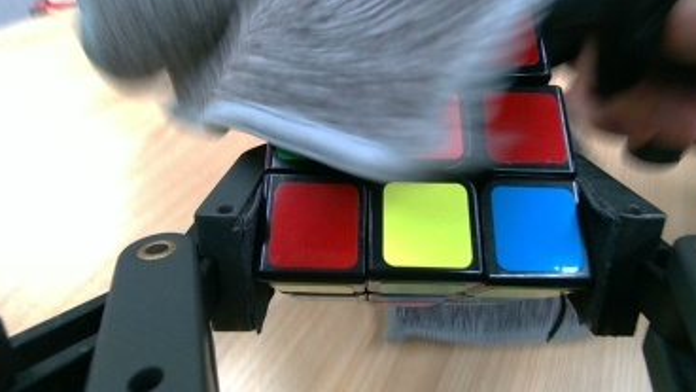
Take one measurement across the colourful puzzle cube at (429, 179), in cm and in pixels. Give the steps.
True size ≈ 6.5 cm
Edges: (263, 203), (572, 159)
Size in pixels = √((572 − 263)² + (203 − 159)²) = 312 px
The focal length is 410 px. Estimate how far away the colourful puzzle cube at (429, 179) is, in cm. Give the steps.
Depth = focal length × true size / size in pixels = 410 × 6.5 / 312 = 8.5 cm
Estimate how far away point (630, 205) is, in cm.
7.4
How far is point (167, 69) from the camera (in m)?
0.12
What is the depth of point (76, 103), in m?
0.31
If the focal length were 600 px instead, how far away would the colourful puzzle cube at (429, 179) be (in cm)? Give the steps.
Depth = focal length × true size / size in pixels = 600 × 6.5 / 312 = 12.5 cm
